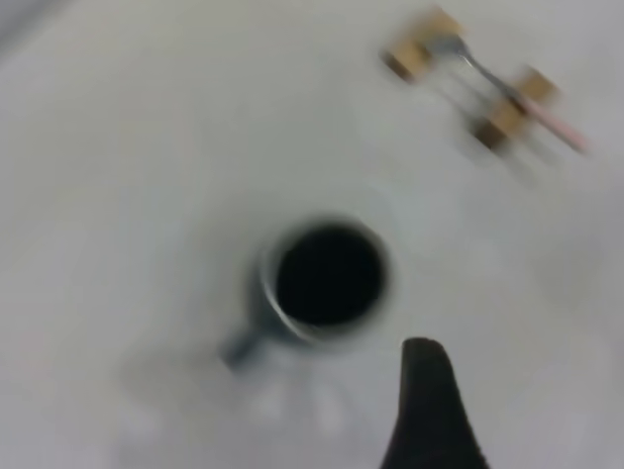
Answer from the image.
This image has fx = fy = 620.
The estimated depth of pixel [524, 54] from the camera is 21 inches.
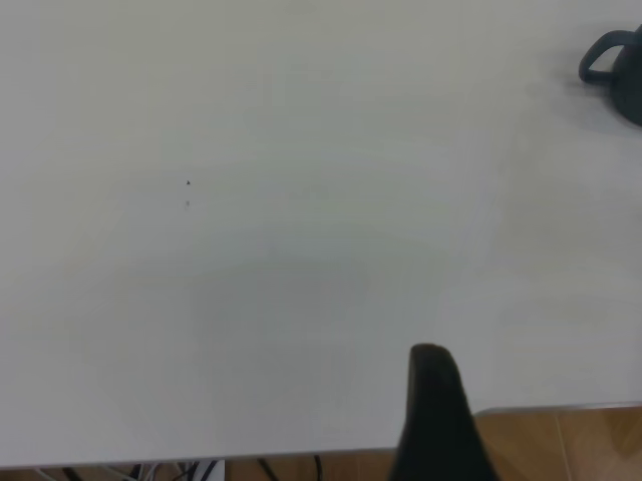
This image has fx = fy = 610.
The estimated depth of pixel [539, 157] from the camera is 22 inches.
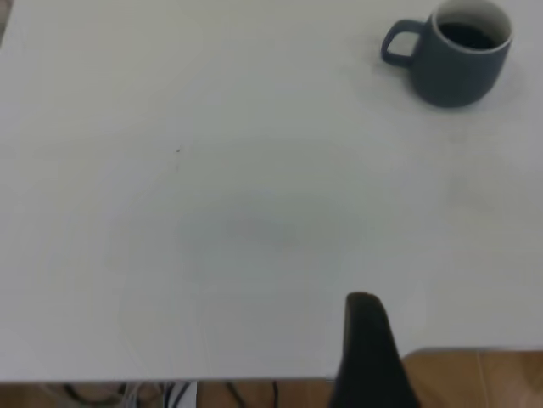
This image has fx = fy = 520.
The estimated depth of pixel [210, 103] from the camera is 23 inches.
